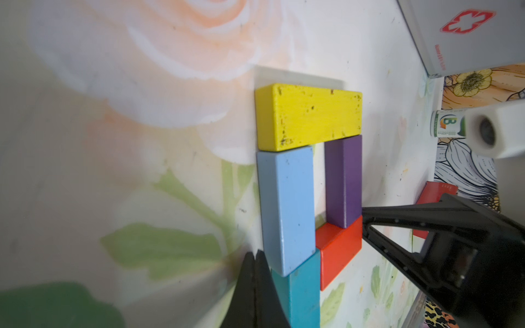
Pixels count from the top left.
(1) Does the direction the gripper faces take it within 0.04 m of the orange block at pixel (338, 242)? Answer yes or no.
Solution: No.
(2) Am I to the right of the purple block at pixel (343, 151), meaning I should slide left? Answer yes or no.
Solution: No.
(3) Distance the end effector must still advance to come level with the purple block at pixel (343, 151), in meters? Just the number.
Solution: 0.051
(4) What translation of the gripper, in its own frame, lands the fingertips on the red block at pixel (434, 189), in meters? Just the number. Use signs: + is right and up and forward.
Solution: 0.339, -0.119, 0.225
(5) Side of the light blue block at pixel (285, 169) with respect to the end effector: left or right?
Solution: right
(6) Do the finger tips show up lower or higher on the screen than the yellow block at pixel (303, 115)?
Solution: Lower.
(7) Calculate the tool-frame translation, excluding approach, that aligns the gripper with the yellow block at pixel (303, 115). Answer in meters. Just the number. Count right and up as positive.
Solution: 0.024, 0.064
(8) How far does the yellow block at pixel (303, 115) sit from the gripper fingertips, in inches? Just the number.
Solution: 3.0
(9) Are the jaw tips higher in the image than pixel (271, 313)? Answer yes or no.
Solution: Yes.
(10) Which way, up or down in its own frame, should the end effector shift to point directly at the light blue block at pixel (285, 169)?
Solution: up
